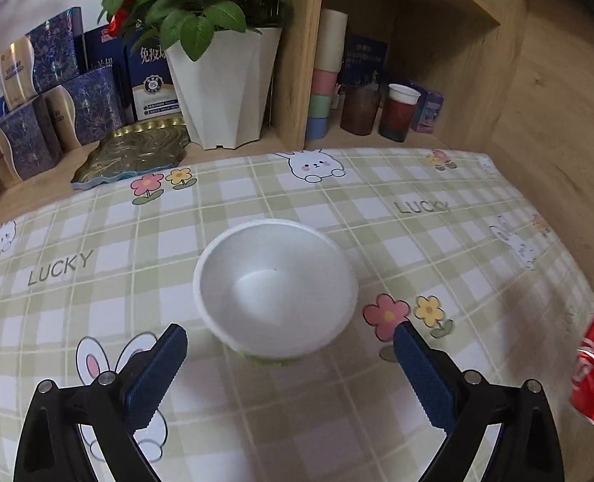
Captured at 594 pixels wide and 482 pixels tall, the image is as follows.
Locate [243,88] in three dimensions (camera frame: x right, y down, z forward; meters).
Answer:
(-0.070, -0.209, 0.299)

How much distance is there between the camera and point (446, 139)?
525mm

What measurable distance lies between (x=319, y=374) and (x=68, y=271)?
0.24 meters

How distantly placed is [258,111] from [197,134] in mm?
100

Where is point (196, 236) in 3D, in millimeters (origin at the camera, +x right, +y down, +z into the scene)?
(-88, -5, 213)

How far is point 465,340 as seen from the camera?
16.9 cm

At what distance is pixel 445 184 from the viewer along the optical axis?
33.5cm

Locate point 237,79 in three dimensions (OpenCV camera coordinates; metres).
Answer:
(-0.076, -0.214, 0.283)

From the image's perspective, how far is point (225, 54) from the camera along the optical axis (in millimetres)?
243

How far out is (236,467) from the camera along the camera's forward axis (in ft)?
0.33

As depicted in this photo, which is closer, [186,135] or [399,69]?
[186,135]

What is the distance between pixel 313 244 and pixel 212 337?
9.0 centimetres

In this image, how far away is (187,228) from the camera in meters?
0.22

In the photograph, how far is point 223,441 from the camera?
0.362 ft

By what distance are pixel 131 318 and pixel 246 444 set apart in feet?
0.39

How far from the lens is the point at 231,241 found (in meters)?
0.15

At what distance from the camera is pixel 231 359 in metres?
0.15

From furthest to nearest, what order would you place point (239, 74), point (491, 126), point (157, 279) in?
point (491, 126) > point (239, 74) > point (157, 279)

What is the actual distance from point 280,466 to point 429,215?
0.29m

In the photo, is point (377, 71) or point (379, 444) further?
point (377, 71)

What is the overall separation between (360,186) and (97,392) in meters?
0.30

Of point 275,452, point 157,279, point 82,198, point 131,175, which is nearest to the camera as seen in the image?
point 275,452
